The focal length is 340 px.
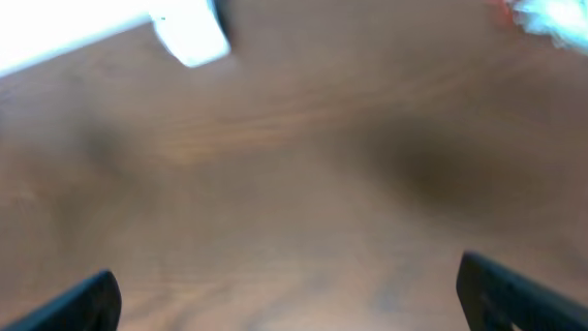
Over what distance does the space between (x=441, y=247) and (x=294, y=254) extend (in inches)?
5.96

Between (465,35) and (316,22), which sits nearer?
(465,35)

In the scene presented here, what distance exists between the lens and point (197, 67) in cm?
54.1

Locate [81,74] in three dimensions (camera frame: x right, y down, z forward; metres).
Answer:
(-0.418, -0.178, 0.634)

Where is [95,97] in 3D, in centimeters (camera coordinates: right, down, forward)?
(-36.3, -12.4, 59.2)

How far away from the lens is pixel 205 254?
405mm

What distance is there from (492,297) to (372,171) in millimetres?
309

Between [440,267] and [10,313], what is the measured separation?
22.53 inches

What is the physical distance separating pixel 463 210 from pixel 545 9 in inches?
10.03

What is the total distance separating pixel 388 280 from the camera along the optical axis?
0.337 metres

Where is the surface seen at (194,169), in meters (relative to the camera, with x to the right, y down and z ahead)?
(-0.139, 0.005, 0.461)

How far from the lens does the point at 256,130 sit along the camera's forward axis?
0.456 meters

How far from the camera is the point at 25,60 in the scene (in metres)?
0.711

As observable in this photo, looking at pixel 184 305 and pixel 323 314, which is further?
pixel 184 305

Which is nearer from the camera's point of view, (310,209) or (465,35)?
(310,209)

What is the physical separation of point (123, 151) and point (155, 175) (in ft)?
0.284

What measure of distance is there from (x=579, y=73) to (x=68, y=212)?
2.243 feet

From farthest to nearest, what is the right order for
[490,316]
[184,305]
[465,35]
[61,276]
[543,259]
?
[61,276] > [465,35] > [184,305] > [543,259] > [490,316]

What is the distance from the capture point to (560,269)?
0.989ft

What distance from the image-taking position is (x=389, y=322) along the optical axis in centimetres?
32.1

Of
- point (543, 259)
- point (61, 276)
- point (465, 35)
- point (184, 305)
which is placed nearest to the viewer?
point (543, 259)

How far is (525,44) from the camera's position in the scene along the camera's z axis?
39.4 cm

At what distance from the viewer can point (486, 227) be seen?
331 millimetres
